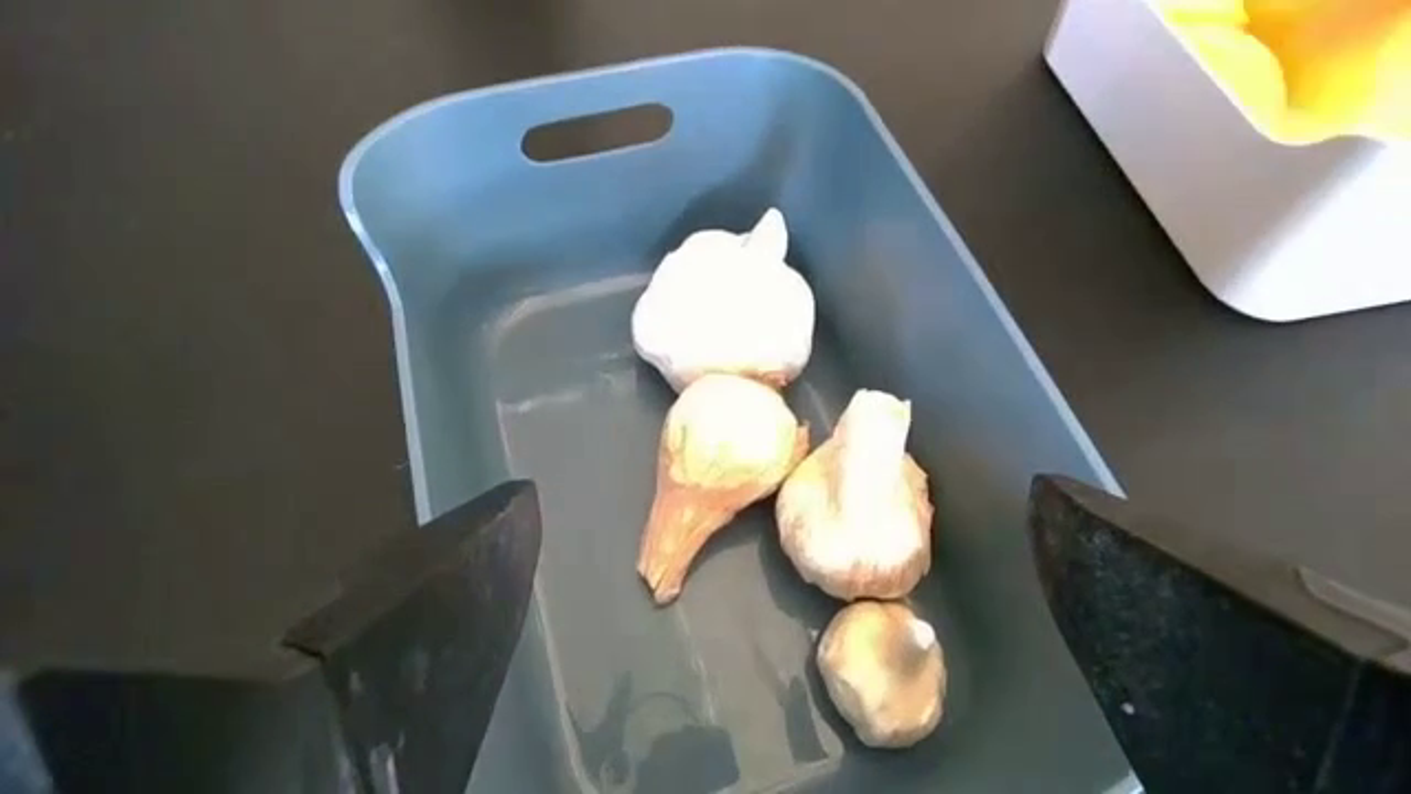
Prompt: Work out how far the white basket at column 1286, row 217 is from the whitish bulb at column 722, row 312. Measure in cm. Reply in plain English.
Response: 19.1 cm

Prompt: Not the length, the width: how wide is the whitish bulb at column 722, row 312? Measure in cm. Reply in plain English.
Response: It measures about 5.8 cm.

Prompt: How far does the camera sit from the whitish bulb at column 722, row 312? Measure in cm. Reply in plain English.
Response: Looks like 21.4 cm.

